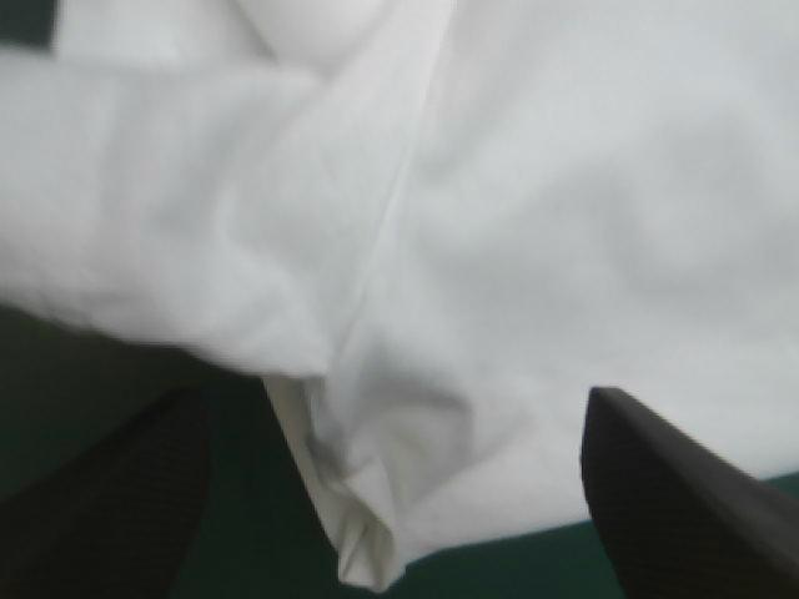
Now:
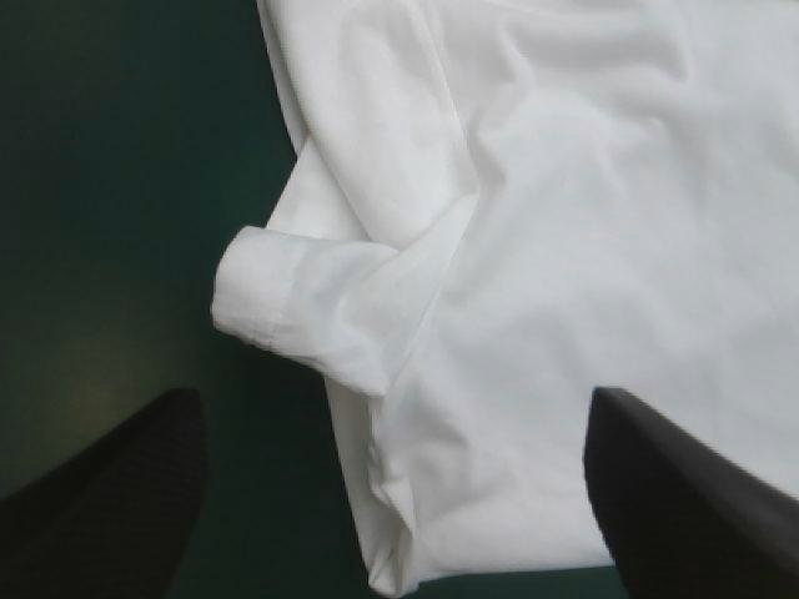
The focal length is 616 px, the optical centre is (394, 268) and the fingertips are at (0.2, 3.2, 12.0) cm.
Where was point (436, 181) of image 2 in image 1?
out of view
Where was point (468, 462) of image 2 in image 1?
[468, 420]
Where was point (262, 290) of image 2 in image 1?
[34, 222]
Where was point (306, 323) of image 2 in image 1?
[146, 281]
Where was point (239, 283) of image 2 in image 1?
out of view
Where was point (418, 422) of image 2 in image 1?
[388, 389]
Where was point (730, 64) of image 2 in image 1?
out of view
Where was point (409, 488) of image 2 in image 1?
[381, 469]
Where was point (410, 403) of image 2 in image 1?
[372, 370]
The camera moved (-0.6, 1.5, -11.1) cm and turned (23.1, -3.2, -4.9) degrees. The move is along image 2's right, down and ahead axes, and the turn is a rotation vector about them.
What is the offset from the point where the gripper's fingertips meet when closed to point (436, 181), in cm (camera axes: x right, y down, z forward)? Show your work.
In image 1: out of view, so can't triangulate
Depth by eye ≈ 26.2 cm
Right of the camera = (x - centre x) × depth / focal length = (436 - 394) × 26.2 / 616 = 1.8 cm
Down from the camera = (y - centre y) × depth / focal length = (181 - 268) × 26.2 / 616 = -3.7 cm
From the fingertips = (right, down, depth) - fingertips = (1.8, -3.7, 26.2) - (0.2, 3.2, 12.0) = (1.6, -6.9, 14.2) cm
Between the fingers? no
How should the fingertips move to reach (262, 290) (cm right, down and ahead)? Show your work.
In image 1: (34, 222)
Lens distortion: small
Corrected for the turn = (34, 222) rotated by (-23.1, 3.2, 4.9) degrees = (59, 445)
Parallax in x = 59 - 262 = -203 px
Pixels from centre = 59 - 394 = -335 px
Depth = (focal length × move right - pixels from centre × move ahead) / parallax = (616 × (-0.6) - (-335) × (-11.1)) / (-203) = (-369.6 - 3718.5) / (-203) = -4088.1 / (-203) = 20.1 cm
Right of the camera = (x - centre x) × depth / focal length = (262 - 394) × 20.1 / 616 = -4.3 cm
Down from the camera = (y - centre y) × depth / focal length = (290 - 268) × 20.1 / 616 = 0.7 cm
From the fingertips = (right, down, depth) - fingertips = (-4.3, 0.7, 20.1) - (0.2, 3.2, 12.0) = (-4.5, -2.5, 8.1) cm
Between the fingers? no
